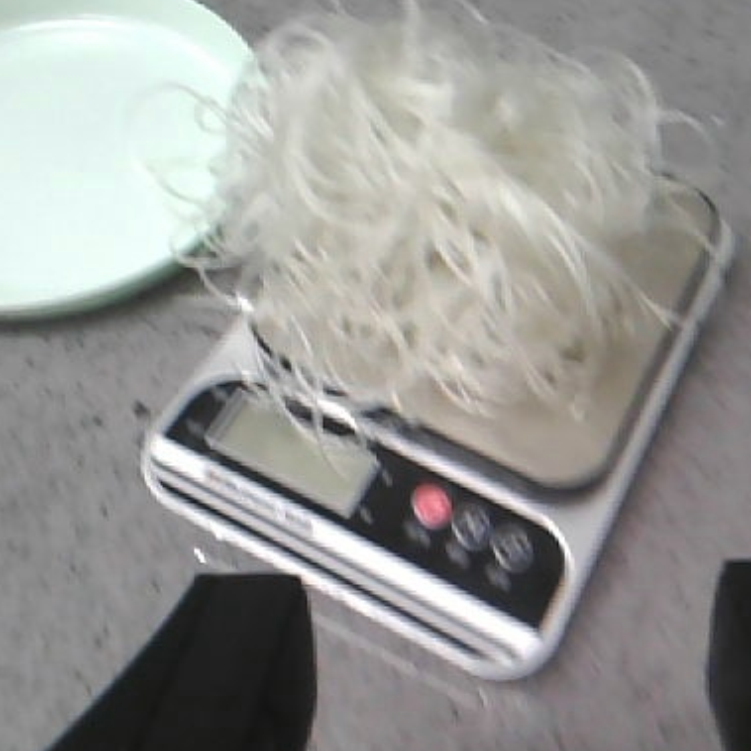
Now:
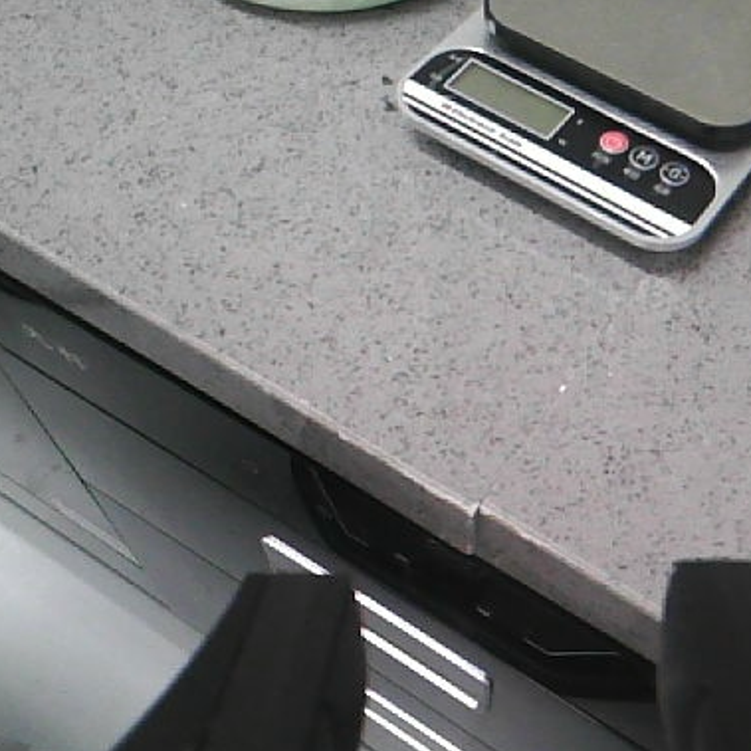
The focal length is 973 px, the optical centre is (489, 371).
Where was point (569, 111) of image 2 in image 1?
[371, 464]
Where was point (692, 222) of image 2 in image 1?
[541, 625]
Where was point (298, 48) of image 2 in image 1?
[21, 373]
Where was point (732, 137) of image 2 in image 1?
[577, 487]
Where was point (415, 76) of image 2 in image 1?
[168, 430]
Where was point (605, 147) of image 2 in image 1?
[421, 516]
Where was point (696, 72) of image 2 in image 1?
[526, 399]
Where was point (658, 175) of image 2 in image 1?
[493, 555]
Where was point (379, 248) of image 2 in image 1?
hidden
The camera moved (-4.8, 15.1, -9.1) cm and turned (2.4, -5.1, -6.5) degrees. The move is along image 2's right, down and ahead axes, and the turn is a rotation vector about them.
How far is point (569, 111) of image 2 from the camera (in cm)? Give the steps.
Same point in image 1: (371, 464)
Lens distortion: small
With the camera's turn undone = (371, 464) rotated by (-2.4, 5.1, 6.5) degrees = (446, 495)
Disparity in y = 495 − 111 = 384 px
Pixels from centre = 495 − 371 = 124 px
Depth = (focal length × move down − pixels from centre × move ahead) ÷ disparity = (973 × 15.1 − 124 × (-9.1)) ÷ 384 = (14692.3 − (-1128.4)) ÷ 384 = 15820.7 ÷ 384 = 41.2 cm
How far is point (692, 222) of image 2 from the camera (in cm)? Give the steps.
Same point in image 1: (541, 625)
Lens distortion: small
With the camera's turn undone = (541, 625) rotated by (-2.4, 5.1, 6.5) degrees = (597, 680)
Disparity in y = 680 − 222 = 458 px
Pixels from centre = 680 − 371 = 309 px
Depth = (focal length × move down − pixels from centre × move ahead) ÷ disparity = (973 × 15.1 − 309 × (-9.1)) ÷ 458 = (14692.3 − (-2811.9)) ÷ 458 = 17504.2 ÷ 458 = 38.2 cm
